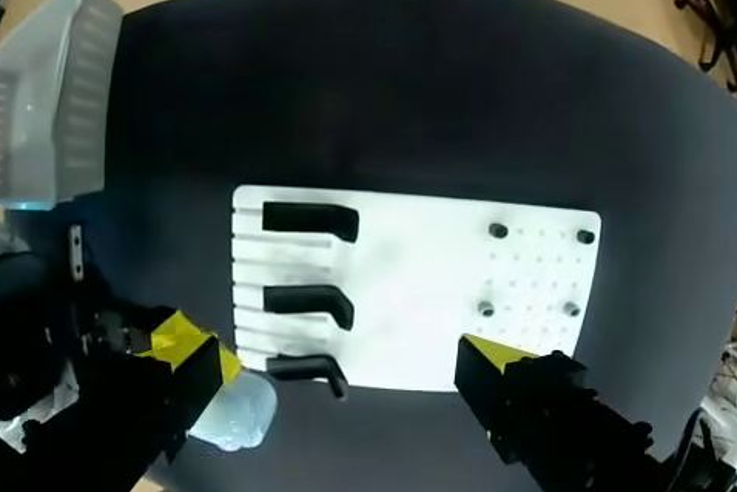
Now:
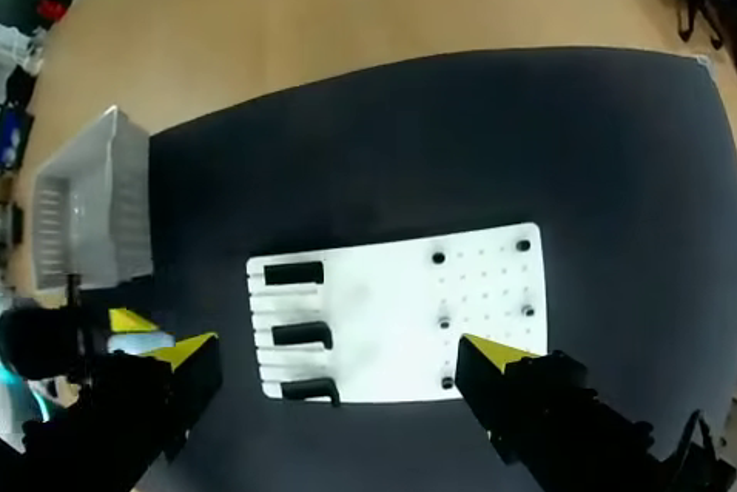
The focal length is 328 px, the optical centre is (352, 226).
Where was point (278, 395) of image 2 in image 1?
[259, 368]
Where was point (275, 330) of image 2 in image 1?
[267, 291]
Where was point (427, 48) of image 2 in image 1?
out of view
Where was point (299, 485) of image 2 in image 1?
[269, 464]
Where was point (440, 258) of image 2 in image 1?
[501, 231]
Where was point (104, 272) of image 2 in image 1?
[43, 185]
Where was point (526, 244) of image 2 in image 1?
[589, 236]
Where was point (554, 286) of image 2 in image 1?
[598, 286]
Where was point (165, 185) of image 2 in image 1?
[135, 76]
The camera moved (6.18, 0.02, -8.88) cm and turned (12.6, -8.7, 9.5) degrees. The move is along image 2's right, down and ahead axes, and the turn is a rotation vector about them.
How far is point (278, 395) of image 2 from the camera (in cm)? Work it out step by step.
Match in image 1: (259, 368)
Lens distortion: too large to triangulate
Depth by eye ~ 32.0 cm
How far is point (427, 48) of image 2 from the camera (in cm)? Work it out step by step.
Match in image 1: out of view, so can't triangulate
Depth by eye ~ 104.9 cm
